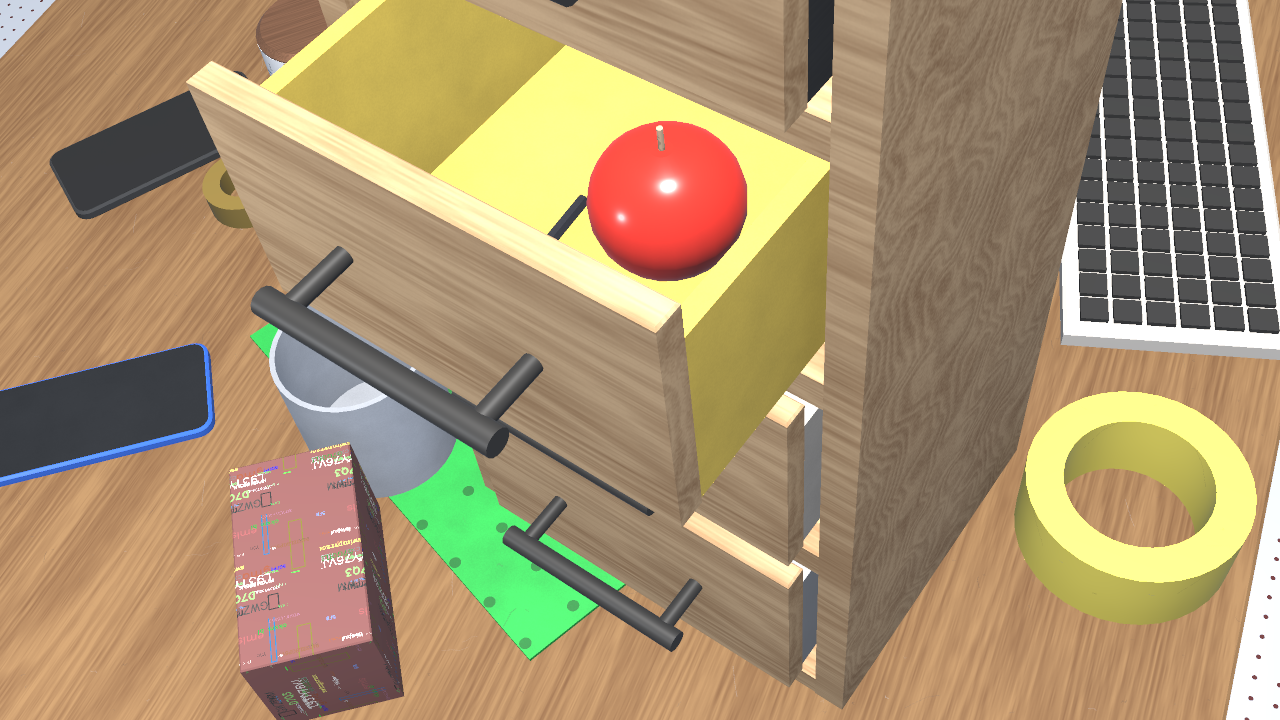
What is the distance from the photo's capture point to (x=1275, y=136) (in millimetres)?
925

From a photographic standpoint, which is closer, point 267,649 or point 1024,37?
point 1024,37

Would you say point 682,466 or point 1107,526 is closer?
point 682,466

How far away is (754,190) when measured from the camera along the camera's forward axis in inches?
21.99

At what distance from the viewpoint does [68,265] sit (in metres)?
0.953

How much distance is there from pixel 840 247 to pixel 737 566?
0.240 metres

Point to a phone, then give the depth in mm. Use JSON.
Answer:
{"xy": [134, 156], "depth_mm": 998}

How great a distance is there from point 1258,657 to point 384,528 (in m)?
1.073

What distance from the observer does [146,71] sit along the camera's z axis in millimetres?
1064

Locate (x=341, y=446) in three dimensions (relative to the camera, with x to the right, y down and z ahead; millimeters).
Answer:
(-161, 47, 760)

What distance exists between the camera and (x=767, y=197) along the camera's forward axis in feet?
1.823

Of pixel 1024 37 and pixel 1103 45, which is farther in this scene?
pixel 1103 45

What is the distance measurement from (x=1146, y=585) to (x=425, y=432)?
0.391 m

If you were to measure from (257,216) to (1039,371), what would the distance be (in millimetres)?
497

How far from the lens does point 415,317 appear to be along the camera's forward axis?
0.486 meters

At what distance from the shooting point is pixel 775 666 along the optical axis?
27.59 inches

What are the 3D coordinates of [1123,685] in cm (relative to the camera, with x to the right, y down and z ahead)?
(24.5, 16.5, 71.7)

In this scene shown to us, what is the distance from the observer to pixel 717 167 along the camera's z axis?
19.71 inches
